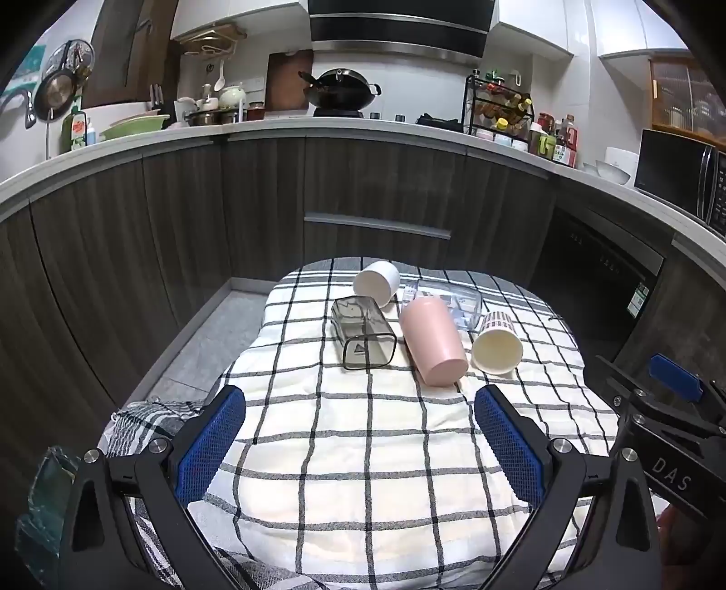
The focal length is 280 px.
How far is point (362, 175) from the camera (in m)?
0.961
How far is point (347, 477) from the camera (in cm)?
22.9
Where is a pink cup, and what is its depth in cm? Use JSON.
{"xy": [427, 324], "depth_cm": 34.7}
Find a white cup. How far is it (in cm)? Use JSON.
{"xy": [379, 281], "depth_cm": 44.2}
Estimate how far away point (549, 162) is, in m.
0.779
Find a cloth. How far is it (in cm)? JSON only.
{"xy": [364, 480], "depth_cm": 22.8}
